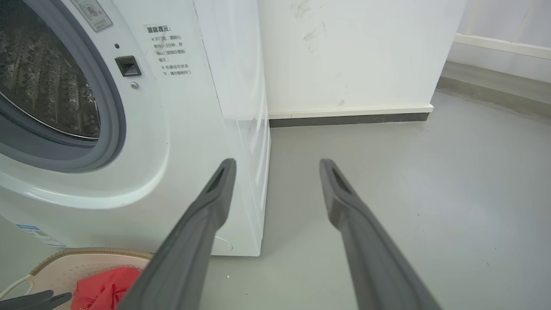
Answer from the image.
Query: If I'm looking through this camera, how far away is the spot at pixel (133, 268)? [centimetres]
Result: 43.5 cm.
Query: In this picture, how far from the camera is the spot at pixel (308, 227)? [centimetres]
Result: 59.9 cm.
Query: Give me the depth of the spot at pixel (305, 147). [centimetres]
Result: 87.1 cm.
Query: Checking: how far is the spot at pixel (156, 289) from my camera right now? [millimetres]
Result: 56 mm.
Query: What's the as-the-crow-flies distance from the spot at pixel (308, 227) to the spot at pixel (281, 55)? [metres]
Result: 0.615 m.
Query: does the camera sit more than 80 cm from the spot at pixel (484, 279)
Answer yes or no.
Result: No.
